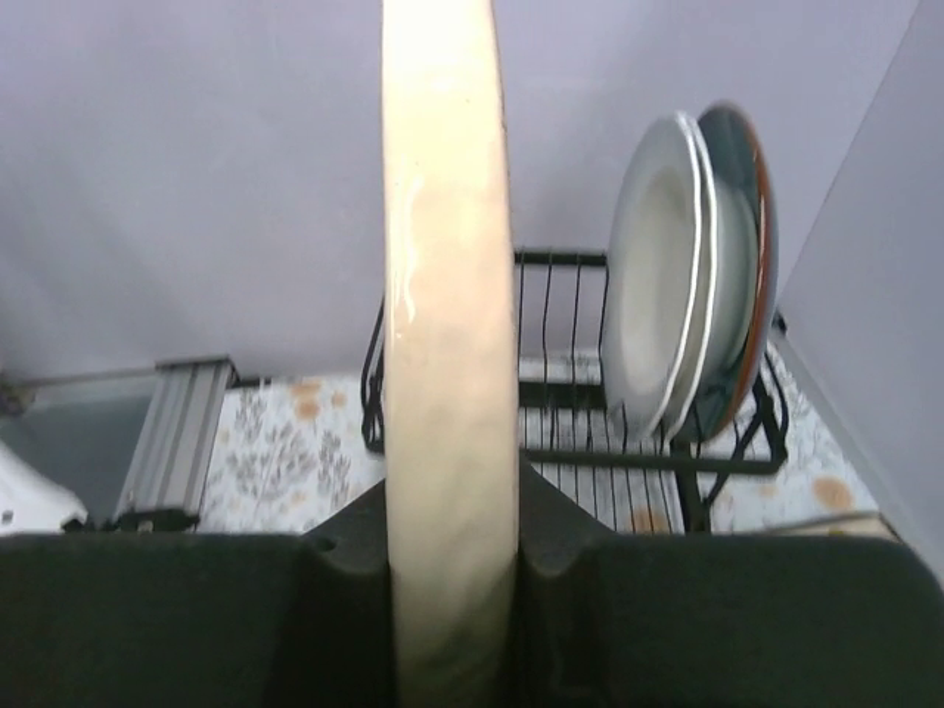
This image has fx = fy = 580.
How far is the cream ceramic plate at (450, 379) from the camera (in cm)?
6.7
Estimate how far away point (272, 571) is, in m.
0.034
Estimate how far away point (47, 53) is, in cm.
48.1
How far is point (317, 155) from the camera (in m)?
0.565
